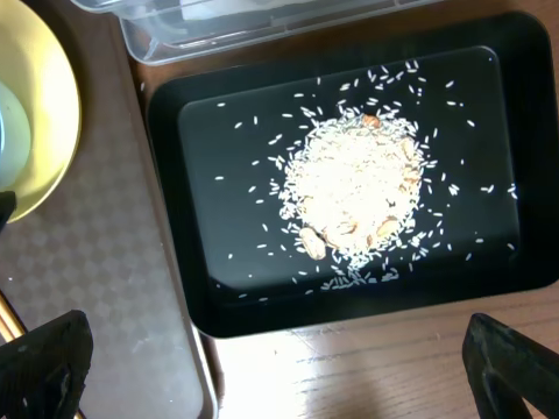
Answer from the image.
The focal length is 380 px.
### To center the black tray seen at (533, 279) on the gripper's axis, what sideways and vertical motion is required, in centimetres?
Right 18.8 centimetres / down 8.9 centimetres

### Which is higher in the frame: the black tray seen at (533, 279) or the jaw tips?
The black tray seen at (533, 279)

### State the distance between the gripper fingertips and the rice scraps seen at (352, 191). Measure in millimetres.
Approximately 213 millimetres

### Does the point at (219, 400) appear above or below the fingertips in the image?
Below

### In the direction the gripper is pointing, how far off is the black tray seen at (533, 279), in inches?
Approximately 6.1 inches

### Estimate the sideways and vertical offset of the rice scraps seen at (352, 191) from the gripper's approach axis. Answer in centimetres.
Right 6.0 centimetres / down 3.9 centimetres

